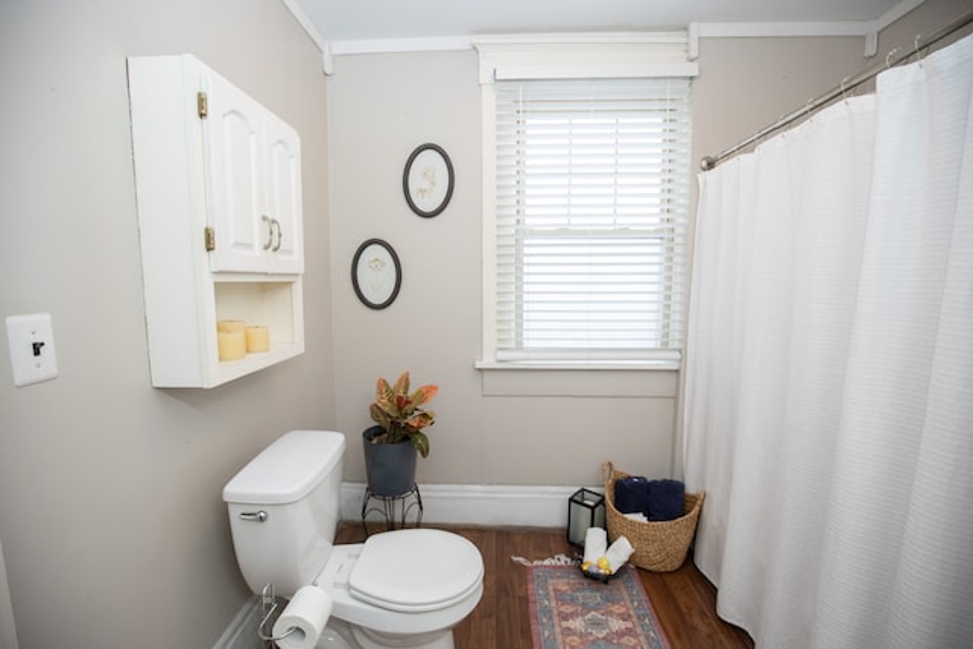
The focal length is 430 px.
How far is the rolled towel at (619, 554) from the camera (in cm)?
183.8
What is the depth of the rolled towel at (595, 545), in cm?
190.8
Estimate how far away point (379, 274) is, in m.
2.148
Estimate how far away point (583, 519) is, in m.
2.037
